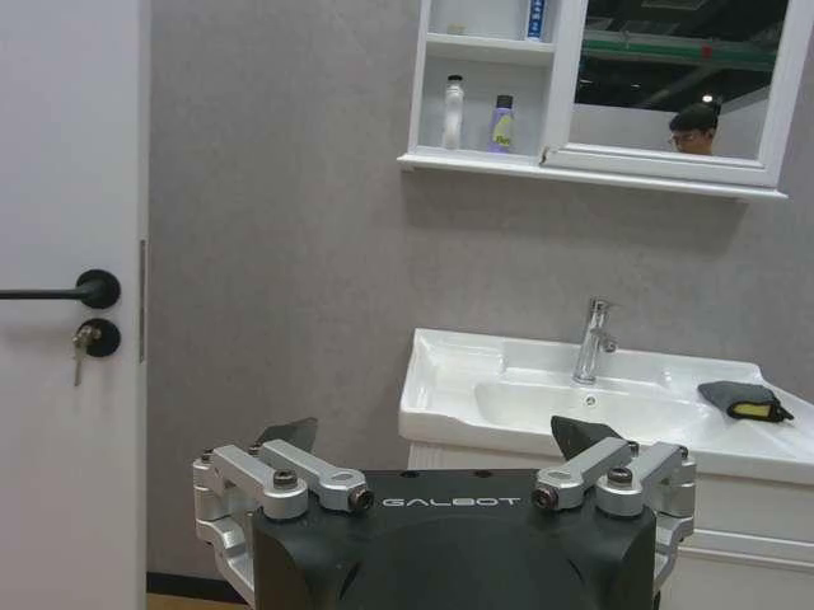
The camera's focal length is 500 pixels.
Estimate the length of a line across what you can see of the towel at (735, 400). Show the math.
Real span ≈ 14.7 cm
Edge pixels: (704, 397), (781, 405)
Span in pixels = √((781 - 704)² + (405 - 397)²) = 77 px
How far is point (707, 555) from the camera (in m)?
0.725
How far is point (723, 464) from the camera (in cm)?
67.1
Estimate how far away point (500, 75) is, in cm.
103.4
